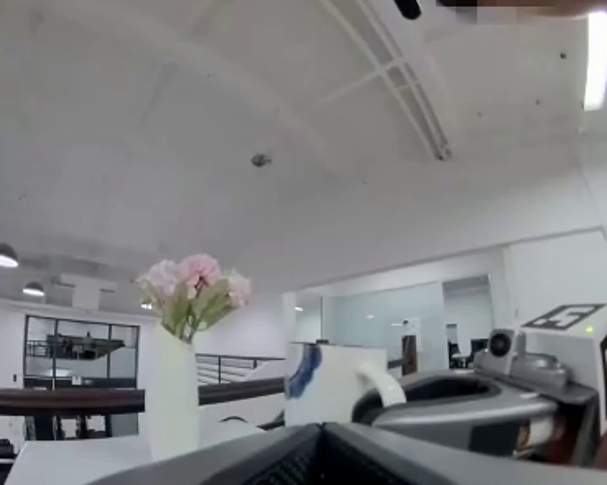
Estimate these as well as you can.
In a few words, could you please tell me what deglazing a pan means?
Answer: Loosening browned bits with liquid.
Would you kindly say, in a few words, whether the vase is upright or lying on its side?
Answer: It is upright.
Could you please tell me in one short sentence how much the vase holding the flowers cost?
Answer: I'm sorry, but the photo can't tell me what the vase cost.
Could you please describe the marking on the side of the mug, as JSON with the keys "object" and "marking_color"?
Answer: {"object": "mug", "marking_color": "blue"}
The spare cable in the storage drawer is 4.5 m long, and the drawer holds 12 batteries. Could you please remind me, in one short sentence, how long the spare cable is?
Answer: The spare cable is 4.5 m long.
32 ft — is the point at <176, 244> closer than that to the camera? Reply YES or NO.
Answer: YES
